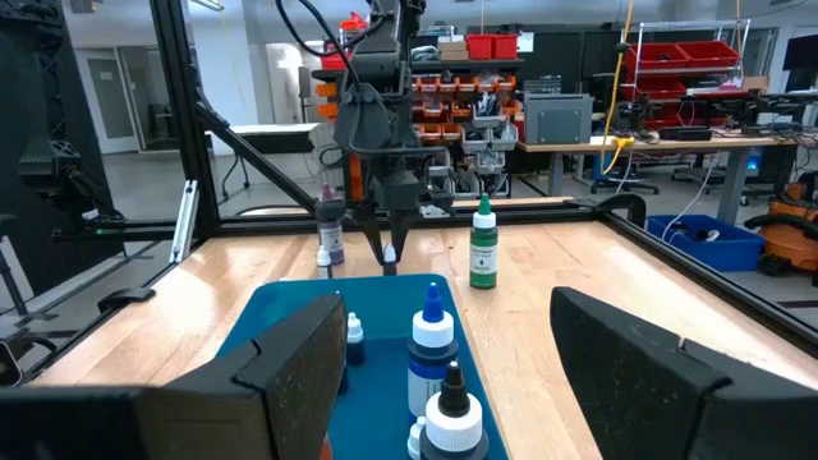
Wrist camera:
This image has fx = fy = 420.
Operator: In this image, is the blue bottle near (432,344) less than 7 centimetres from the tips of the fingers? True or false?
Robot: False
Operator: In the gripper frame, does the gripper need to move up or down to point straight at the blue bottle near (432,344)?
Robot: Down
